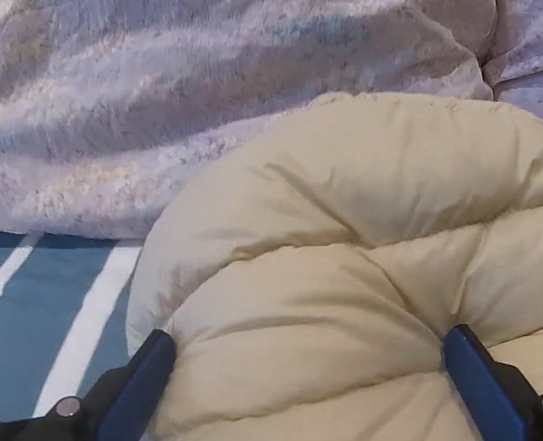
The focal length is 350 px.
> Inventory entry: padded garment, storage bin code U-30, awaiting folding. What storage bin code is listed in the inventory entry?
The storage bin code listed is U-30.
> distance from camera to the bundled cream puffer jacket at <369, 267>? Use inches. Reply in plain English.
In this image, the depth of the bundled cream puffer jacket at <369, 267> is roughly 3.8in.
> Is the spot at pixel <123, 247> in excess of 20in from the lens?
No
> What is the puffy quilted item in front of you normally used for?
It looks like a padded jacket, which is normally worn to keep warm.
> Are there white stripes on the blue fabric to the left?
Yes, there are.
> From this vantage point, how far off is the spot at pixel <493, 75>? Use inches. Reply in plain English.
Looking through the camera, the spot at pixel <493, 75> is about 9.3in away.
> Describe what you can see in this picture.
A puffy cream quilted item sits between two dark gripper fingers, on a blue surface with white stripes, with a pale mottled fabric behind it.
